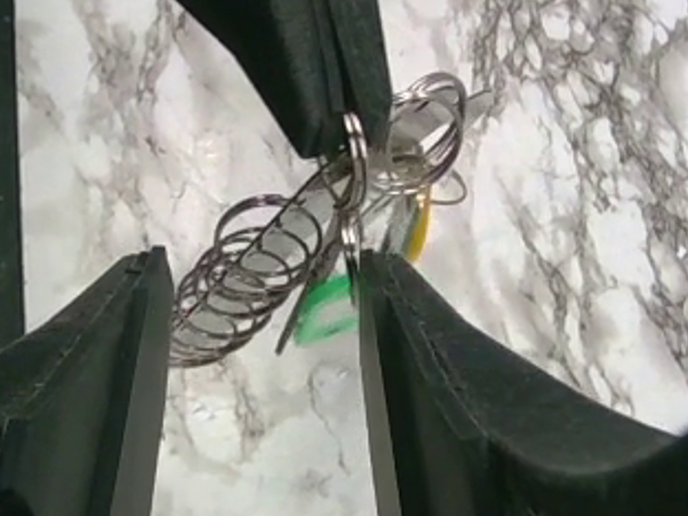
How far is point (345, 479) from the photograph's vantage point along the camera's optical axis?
1.535ft

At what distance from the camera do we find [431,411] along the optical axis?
93 millimetres

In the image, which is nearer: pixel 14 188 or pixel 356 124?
pixel 356 124

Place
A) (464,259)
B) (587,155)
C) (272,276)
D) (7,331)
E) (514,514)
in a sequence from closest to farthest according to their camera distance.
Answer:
(514,514), (272,276), (7,331), (464,259), (587,155)

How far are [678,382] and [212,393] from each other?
0.28 metres

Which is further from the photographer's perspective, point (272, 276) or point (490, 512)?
point (272, 276)

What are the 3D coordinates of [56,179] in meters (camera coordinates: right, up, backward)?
(-0.162, 0.044, -0.478)

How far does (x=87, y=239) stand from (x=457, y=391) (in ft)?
1.36

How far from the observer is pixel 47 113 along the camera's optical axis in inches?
19.23

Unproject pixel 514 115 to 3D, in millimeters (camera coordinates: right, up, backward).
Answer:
(111, 93, -564)

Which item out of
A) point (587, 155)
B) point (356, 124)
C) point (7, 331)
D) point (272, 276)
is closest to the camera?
point (356, 124)

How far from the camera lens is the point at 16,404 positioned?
0.08 meters

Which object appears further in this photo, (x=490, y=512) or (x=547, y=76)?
(x=547, y=76)

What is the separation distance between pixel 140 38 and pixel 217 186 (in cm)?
10.8

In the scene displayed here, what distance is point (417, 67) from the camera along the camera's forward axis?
55.8 centimetres

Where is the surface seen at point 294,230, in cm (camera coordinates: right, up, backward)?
(-1.0, 0.6, -16.8)

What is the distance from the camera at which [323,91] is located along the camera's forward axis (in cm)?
14.9

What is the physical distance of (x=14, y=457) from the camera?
7.8 cm

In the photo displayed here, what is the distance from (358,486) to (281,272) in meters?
0.32

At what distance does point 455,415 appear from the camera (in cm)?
8.1

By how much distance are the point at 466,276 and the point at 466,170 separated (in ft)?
0.23

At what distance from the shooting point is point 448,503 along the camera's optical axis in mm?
84

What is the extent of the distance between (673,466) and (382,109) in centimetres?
11.8
